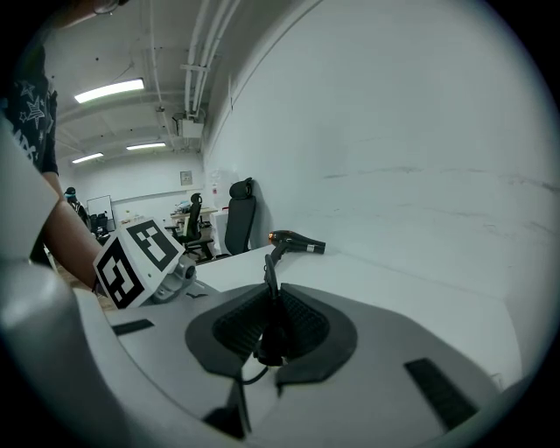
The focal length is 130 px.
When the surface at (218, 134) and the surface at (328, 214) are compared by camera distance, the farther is the surface at (218, 134).
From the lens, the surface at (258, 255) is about 545 millimeters away.
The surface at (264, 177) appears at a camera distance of 931 millimeters.
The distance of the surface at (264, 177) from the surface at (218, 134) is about 1900 millimeters.
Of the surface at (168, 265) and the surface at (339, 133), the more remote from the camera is the surface at (339, 133).
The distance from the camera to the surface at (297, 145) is 616 millimeters.
